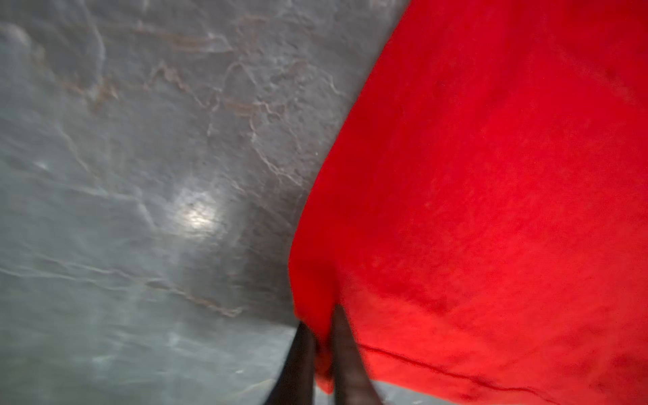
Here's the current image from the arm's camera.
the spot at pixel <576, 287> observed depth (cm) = 11.3
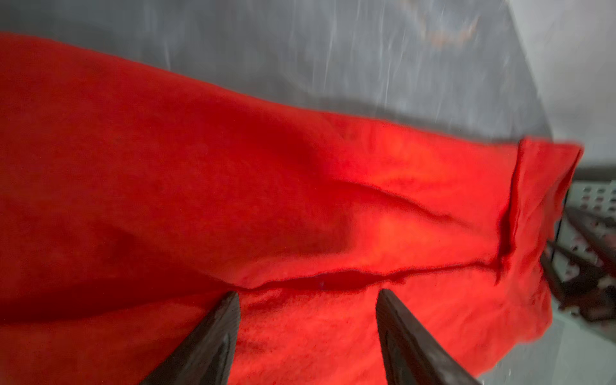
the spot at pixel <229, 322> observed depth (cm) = 8.2
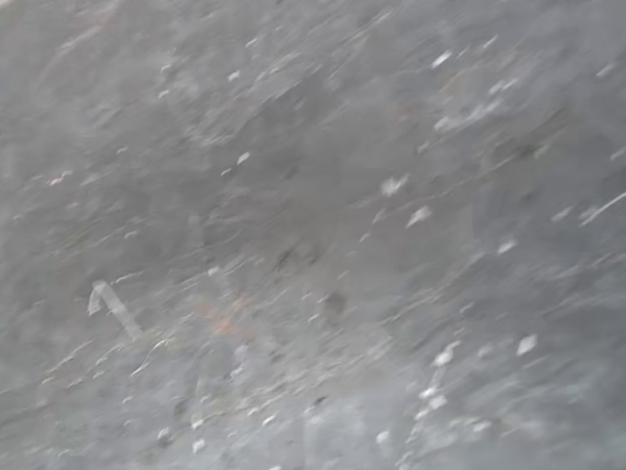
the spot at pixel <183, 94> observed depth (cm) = 39.9
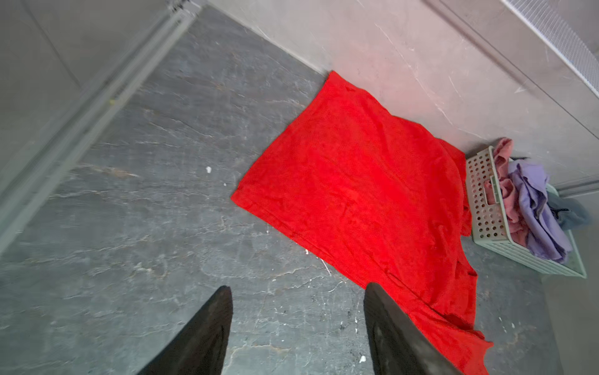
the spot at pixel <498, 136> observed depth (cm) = 58.2
